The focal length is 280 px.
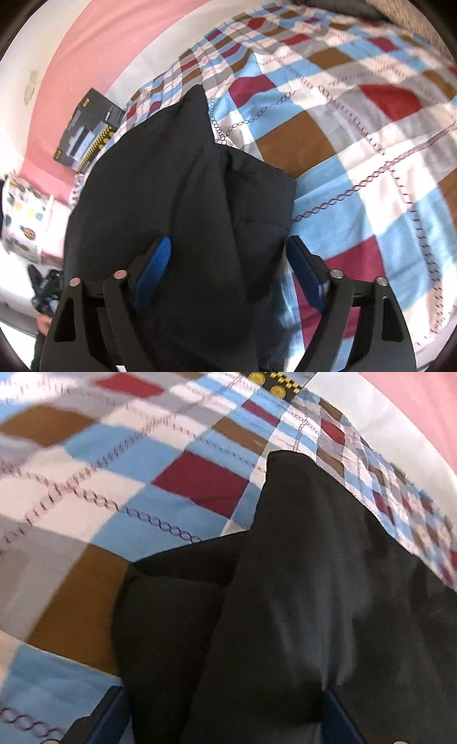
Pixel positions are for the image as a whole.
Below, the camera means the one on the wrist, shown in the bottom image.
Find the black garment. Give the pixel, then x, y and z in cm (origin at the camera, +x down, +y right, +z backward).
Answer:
(309, 628), at (2.9, 3.5, -11.4)

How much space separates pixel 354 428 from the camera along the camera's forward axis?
27.04 inches

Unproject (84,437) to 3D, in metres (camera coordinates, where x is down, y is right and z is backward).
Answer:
(-0.108, -0.119, -0.203)

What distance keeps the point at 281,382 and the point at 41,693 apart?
63.2cm

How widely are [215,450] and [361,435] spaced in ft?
2.170

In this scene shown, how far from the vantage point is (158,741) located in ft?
0.311

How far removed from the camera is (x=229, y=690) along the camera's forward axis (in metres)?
0.093

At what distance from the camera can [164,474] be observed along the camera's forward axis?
22.5cm

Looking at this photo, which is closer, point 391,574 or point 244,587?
point 244,587

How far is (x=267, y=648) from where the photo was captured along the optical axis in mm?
102

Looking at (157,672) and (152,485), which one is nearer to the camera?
(157,672)

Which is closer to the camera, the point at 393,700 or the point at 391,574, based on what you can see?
the point at 393,700

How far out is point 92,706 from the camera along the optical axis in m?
0.103

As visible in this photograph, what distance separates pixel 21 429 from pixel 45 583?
0.156 m

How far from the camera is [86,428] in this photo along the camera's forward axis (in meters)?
0.211

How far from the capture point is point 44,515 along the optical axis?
0.145m

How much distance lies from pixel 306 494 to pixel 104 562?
12.3cm

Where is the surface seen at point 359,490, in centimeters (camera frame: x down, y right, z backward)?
(-13.6, 24.5, -48.9)
